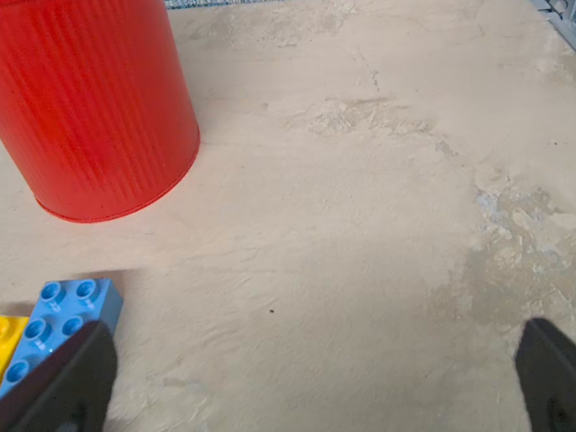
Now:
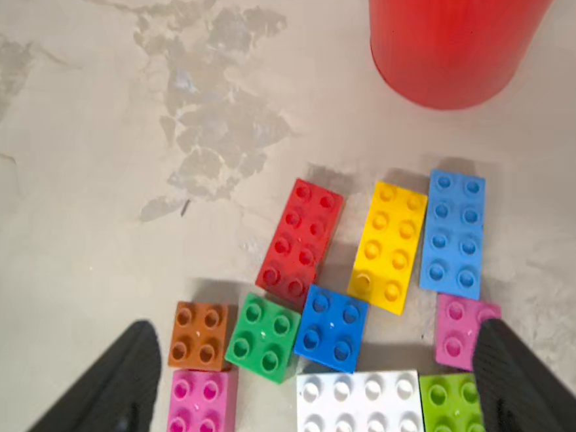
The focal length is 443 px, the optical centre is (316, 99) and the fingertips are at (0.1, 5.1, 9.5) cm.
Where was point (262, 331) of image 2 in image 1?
out of view
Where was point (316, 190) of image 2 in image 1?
out of view
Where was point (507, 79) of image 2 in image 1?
[177, 174]
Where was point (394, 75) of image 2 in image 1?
[39, 190]
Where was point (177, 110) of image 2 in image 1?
out of view
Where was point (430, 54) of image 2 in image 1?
[45, 143]
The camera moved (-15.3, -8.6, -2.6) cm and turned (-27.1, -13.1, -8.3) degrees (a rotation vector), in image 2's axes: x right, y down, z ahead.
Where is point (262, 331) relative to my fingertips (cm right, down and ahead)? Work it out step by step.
In image 1: out of view, so can't triangulate
Depth ≈ 23.6 cm
Right of the camera ≈ -2.9 cm
Down from the camera ≈ 11.5 cm
From the fingertips = (right, down, depth) - fingertips = (-2.9, 11.5, 23.6) - (0.1, 5.1, 9.5) = (-3.0, 6.4, 14.1) cm
Between the fingers? no
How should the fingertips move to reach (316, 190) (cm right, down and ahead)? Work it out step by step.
In image 1: out of view, so can't triangulate
Depth ≈ 27.8 cm
Right of the camera ≈ 0.0 cm
Down from the camera ≈ 5.3 cm
From the fingertips = (right, down, depth) - fingertips = (0.0, 5.3, 27.8) - (0.1, 5.1, 9.5) = (-0.1, 0.2, 18.3) cm
Between the fingers? no
